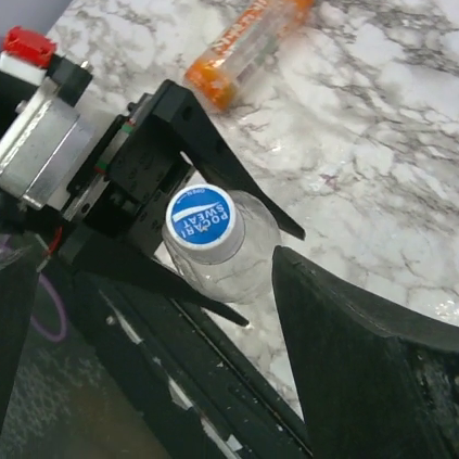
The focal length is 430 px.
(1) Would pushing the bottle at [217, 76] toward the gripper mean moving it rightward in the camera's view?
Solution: No
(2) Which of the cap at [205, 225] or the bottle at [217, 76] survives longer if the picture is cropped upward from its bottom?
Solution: The bottle
